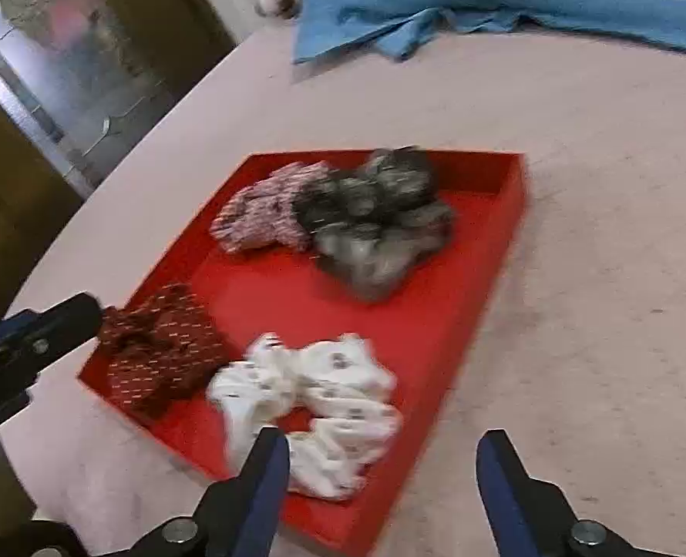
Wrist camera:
How far is the spot at (62, 526) from where the picture was taken?
Answer: 0.264 m.
Range to the spot at (452, 52)?
Answer: 0.462 m.
What's the extra depth of the spot at (14, 447) beyond the spot at (384, 510)?
Answer: 0.183 m.
I want to know how far the spot at (366, 119) is from the camera.
Answer: 0.428 m.
Checking: how far is the spot at (280, 192) from my camera right now?
Answer: 0.339 m.
What's the camera depth reading for the spot at (96, 208)?
Answer: 0.626 m.
Distance from the spot at (14, 447) to the spot at (384, 510)?
Answer: 0.395 m.
Based on this photo, what's the distance between the spot at (280, 192) and the spot at (96, 208)?
Answer: 0.430 m.
